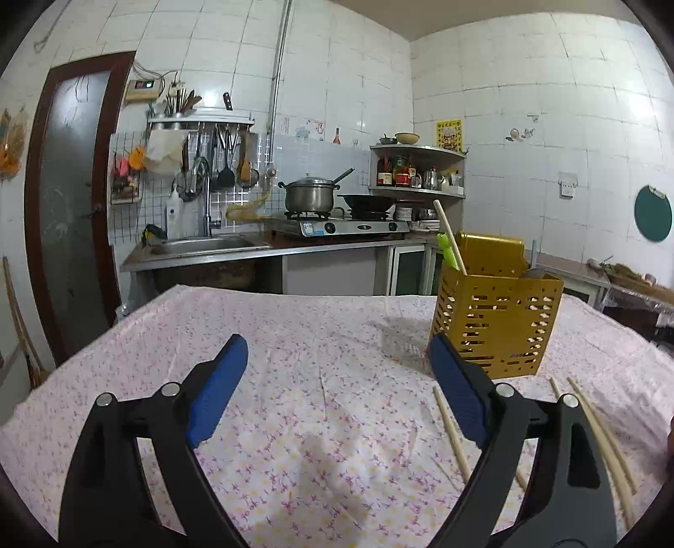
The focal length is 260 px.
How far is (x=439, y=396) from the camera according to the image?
9.11 inches

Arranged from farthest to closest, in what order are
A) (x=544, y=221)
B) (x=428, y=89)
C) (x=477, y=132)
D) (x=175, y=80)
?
(x=428, y=89), (x=477, y=132), (x=544, y=221), (x=175, y=80)

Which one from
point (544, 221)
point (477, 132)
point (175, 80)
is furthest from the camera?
point (477, 132)

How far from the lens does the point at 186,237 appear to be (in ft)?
3.823

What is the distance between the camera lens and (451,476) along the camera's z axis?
0.137 meters

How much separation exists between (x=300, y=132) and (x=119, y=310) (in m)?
1.478

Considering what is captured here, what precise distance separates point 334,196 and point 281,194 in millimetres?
380

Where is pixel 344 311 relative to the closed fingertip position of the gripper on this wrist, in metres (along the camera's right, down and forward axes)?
(0.014, 0.038, 0.309)

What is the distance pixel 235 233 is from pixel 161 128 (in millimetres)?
713

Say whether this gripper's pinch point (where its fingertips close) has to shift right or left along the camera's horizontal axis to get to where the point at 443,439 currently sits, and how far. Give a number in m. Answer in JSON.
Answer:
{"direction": "right", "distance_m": 0.094}

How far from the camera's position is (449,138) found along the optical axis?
1782 millimetres

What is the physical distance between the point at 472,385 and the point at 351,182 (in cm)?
185.3

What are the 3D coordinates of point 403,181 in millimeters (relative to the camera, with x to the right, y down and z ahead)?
(486, -633, 1767)

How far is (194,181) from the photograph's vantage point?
108.3 cm

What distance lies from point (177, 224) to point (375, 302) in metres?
1.130

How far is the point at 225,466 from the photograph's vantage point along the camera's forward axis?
5.50 inches

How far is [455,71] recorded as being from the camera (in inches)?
61.16

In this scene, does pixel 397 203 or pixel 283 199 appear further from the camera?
pixel 397 203

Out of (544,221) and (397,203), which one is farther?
(397,203)

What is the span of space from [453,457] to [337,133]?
6.034 feet

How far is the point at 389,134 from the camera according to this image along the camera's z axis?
1.904 m

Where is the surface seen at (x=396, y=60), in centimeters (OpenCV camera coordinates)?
(54.4, -189.9, 176.0)

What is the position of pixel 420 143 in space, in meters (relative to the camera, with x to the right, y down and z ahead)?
(0.739, -1.104, 2.027)

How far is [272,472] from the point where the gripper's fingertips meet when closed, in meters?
0.124

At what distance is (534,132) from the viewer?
3.938 feet

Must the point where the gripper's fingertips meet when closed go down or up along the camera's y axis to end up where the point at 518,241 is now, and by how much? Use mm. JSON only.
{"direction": "up", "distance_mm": 72}

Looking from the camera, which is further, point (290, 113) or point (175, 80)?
point (290, 113)
